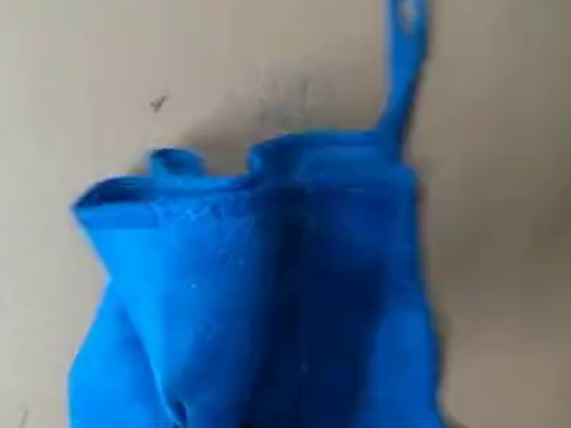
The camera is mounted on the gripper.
Judging by eye, the spot at pixel (313, 248) is 0.182 m from the camera.
The estimated depth of the dishcloth located at (334, 332) from the camera is 0.189 m.
The distance between the lens and the spot at pixel (389, 218) is 0.190 m.
The depth of the spot at pixel (252, 196) is 0.138 m.
The camera is separated from the spot at pixel (217, 291) by 0.137 m.
The spot at pixel (356, 153) and the dishcloth located at (334, 332) sit about 0.059 m from each other.
The distance between the lens and the spot at pixel (356, 153) is 0.186 m.
The distance from the spot at pixel (217, 291) to the spot at pixel (313, 248) is 0.052 m.
